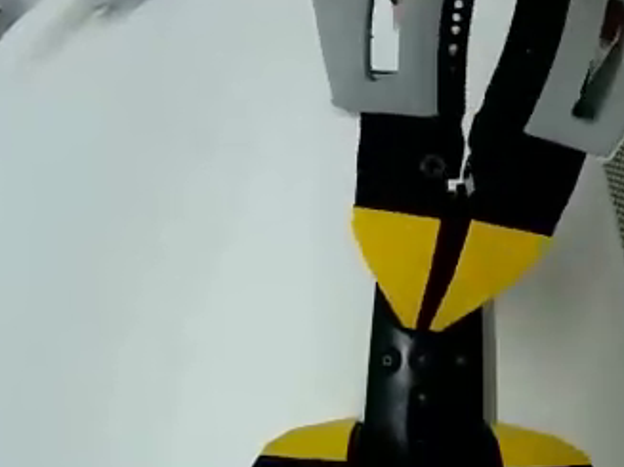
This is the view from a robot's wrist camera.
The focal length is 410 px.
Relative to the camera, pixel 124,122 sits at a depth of 26.5cm.
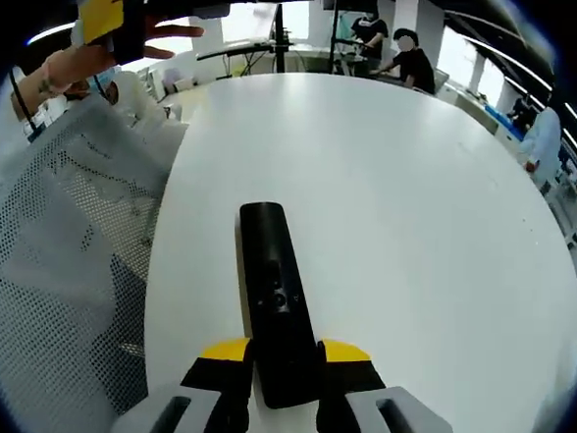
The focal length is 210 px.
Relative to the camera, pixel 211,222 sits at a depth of 17.6cm.
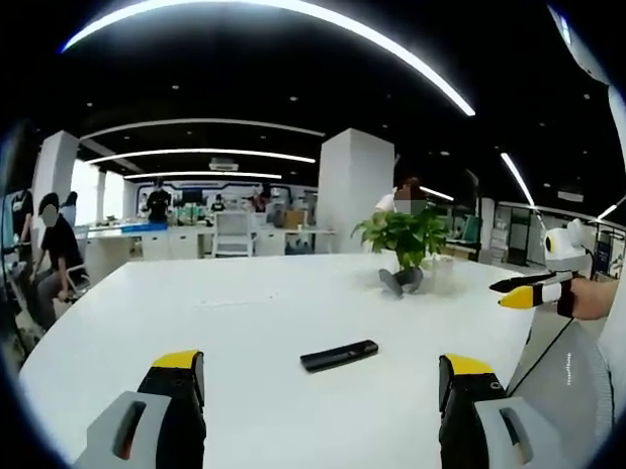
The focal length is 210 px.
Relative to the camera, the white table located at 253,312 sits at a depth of 50.3cm.
